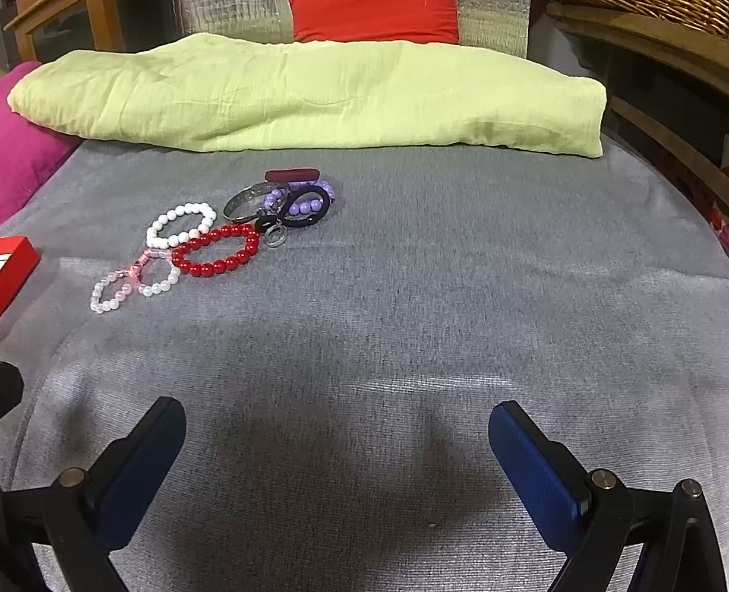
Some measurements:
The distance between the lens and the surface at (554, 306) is 8.7 inches.
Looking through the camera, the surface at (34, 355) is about 7.3 inches away.
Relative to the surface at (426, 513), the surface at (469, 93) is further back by 9.1 inches.
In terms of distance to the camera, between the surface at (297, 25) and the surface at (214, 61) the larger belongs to the surface at (297, 25).
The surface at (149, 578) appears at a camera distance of 4.1 inches.
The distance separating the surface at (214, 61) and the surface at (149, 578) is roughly 22.4 inches.
